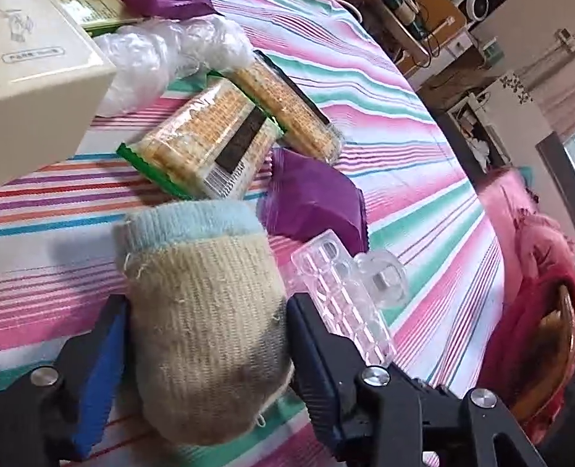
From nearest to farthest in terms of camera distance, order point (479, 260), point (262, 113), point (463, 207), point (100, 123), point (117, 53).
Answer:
1. point (117, 53)
2. point (100, 123)
3. point (262, 113)
4. point (479, 260)
5. point (463, 207)

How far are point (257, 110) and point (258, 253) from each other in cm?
13.1

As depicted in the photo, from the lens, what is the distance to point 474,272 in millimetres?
416

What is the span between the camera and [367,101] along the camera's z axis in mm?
430

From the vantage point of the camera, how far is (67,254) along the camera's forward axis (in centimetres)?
11.8

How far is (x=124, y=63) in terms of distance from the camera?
13.9cm

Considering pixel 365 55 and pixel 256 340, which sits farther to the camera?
pixel 365 55

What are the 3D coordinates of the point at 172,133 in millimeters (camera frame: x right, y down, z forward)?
(-50, -44, 158)

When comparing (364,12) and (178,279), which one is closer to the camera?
(178,279)

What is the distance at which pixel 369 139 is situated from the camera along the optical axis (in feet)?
1.209

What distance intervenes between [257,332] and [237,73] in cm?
18.6

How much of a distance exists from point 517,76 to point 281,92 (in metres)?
2.978

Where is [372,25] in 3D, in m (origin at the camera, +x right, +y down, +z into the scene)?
(0.451, -0.967, 1.595)

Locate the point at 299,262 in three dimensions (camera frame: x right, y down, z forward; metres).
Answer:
(0.005, 0.012, 0.155)

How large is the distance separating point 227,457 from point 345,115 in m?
0.312

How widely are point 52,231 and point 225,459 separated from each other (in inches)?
4.22

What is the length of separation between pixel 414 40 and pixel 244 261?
1755 millimetres

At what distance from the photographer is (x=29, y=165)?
0.375 ft

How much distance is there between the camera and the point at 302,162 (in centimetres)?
21.5

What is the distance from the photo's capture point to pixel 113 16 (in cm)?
15.6

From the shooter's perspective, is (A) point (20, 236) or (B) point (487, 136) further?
(B) point (487, 136)

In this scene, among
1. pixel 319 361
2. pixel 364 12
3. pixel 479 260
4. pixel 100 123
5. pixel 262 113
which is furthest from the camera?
pixel 364 12

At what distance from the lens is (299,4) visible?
456mm
